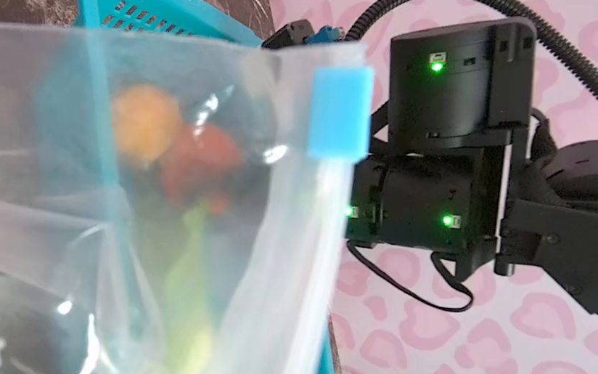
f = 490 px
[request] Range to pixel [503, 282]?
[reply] Around 76 cm.
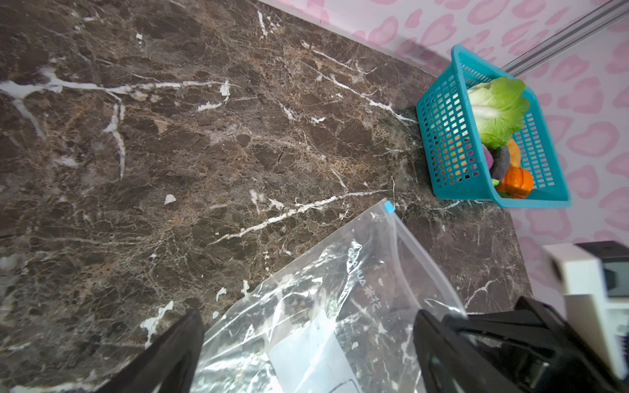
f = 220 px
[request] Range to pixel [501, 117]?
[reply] Around 42 cm.
